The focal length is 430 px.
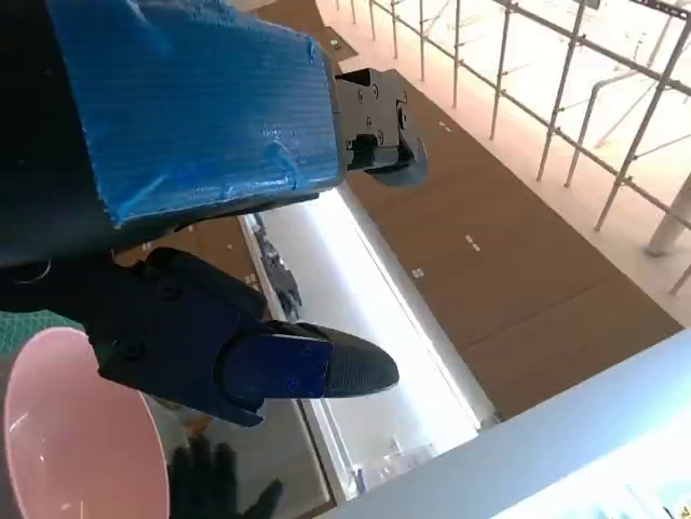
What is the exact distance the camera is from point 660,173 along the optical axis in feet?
8.414

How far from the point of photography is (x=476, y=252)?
220.2 centimetres

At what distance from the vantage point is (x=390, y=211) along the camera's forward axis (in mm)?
2471

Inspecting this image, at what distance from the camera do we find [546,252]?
212.7 cm

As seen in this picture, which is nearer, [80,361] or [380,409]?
[80,361]

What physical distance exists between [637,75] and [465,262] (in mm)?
1613

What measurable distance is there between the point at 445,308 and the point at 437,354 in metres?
0.221

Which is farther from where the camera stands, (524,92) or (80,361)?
(524,92)

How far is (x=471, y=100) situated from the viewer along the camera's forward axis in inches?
136.40

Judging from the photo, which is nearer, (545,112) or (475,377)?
(475,377)

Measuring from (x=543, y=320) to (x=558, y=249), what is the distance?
16.72 inches

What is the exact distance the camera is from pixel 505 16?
3059mm

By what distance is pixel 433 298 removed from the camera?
2.105m

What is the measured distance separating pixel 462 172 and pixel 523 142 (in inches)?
35.31

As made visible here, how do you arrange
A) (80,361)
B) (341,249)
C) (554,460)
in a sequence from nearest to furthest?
(80,361) → (554,460) → (341,249)

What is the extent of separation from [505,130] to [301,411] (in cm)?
262.7

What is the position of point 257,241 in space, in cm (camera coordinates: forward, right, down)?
(272.5, -55.6, -13.2)

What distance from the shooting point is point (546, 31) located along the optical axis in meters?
2.910

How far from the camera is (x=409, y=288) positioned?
2.242m

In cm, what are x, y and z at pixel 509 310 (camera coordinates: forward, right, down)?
(198.8, 77.6, 22.9)

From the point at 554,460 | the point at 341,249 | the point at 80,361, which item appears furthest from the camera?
the point at 341,249

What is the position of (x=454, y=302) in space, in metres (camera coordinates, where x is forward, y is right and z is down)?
(2.075, 0.538, 0.196)

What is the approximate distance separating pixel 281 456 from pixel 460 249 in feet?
4.436
